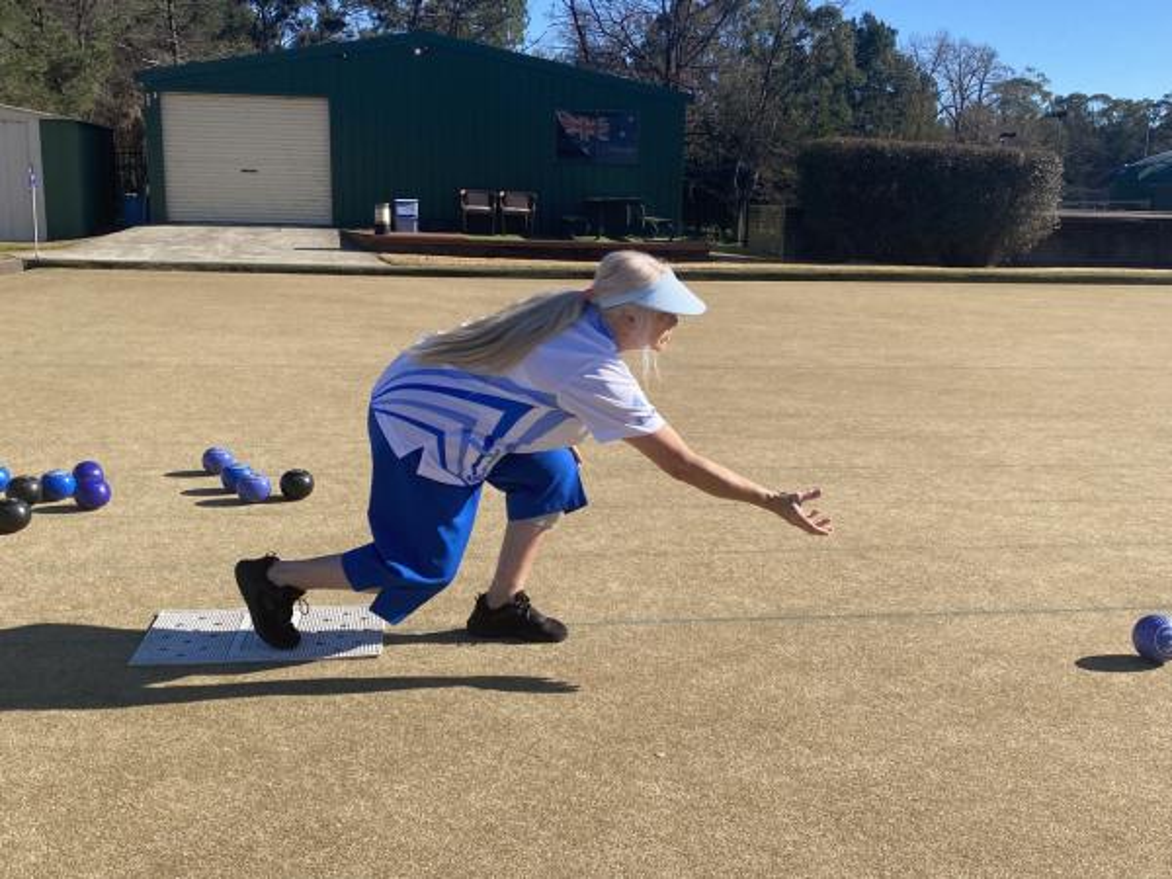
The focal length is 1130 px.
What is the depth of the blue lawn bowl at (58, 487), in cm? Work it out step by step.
Edges: (40, 485), (76, 485)
True size ≈ 16.7 cm
Size in the image = 76 - 40 = 36 px
Distance from the camera = focal length × true size / size in the image = 1130 × 16.7 / 36 = 524.2 cm
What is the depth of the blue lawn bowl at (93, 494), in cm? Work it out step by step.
Edges: (74, 493), (112, 493)
True size ≈ 17.5 cm
Size in the image = 112 - 74 = 38 px
Distance from the camera = focal length × true size / size in the image = 1130 × 17.5 / 38 = 520.4 cm
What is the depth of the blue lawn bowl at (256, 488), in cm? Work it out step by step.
Edges: (236, 488), (272, 488)
True size ≈ 17.2 cm
Size in the image = 272 - 236 = 36 px
Distance from the camera = focal length × true size / size in the image = 1130 × 17.2 / 36 = 539.9 cm
